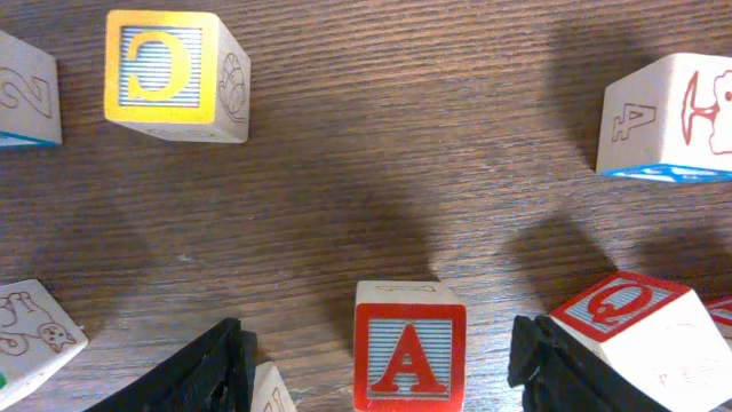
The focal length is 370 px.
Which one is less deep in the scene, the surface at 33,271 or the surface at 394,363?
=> The surface at 394,363 is closer.
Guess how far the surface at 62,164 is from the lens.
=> Roughly 134 millimeters from the viewpoint.
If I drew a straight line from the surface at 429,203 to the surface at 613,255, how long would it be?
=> Best guess: 69 millimeters.
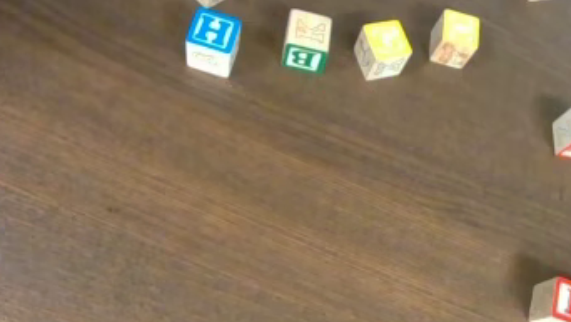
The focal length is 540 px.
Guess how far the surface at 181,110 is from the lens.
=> Roughly 393 millimeters from the viewpoint.
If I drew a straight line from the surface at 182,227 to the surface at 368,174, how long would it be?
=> Best guess: 133 millimeters.
